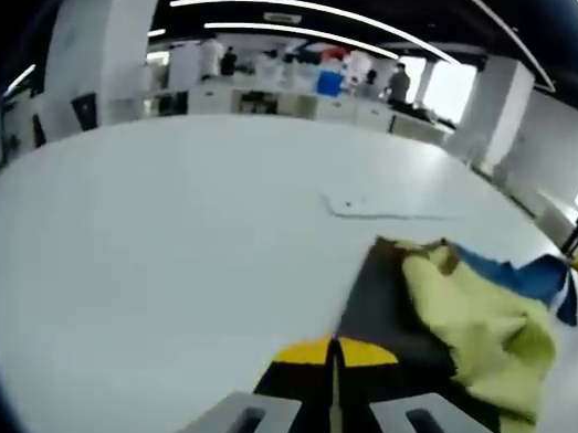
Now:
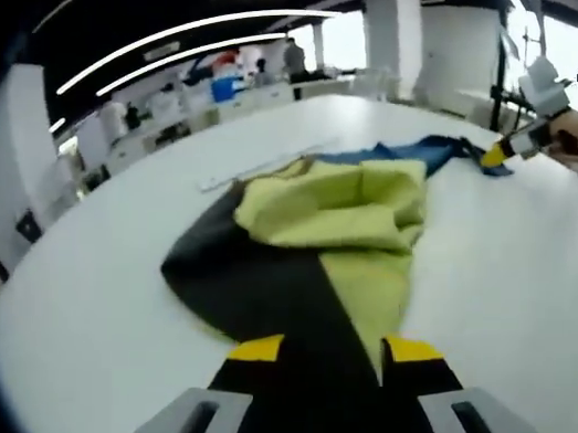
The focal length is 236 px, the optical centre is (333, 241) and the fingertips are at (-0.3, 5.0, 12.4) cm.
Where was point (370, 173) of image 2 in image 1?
[532, 326]
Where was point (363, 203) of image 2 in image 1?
[512, 351]
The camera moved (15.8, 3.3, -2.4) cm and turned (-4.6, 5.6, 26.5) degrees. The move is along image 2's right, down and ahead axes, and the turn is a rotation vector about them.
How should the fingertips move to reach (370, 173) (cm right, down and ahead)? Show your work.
Match in image 1: (532, 326)
Lens distortion: too large to triangulate
Depth by eye ≈ 22.9 cm
Right of the camera ≈ 3.8 cm
Down from the camera ≈ -6.8 cm
Offset = (right, down, depth) - fingertips = (3.8, -6.8, 22.9) - (-0.3, 5.0, 12.4) = (4.1, -11.8, 10.5) cm
Is that point where the fingertips would close? no
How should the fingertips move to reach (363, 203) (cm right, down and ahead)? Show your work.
Match in image 1: (512, 351)
Lens distortion: too large to triangulate
Depth by eye ≈ 23.5 cm
Right of the camera = (x - centre x) * depth / focal length = (363 - 333) * 23.5 / 236 = 3.0 cm
Down from the camera = (y - centre y) * depth / focal length = (203 - 241) * 23.5 / 236 = -3.8 cm
Offset = (right, down, depth) - fingertips = (3.0, -3.8, 23.5) - (-0.3, 5.0, 12.4) = (3.3, -8.8, 11.1) cm
Is that point where the fingertips would close? no
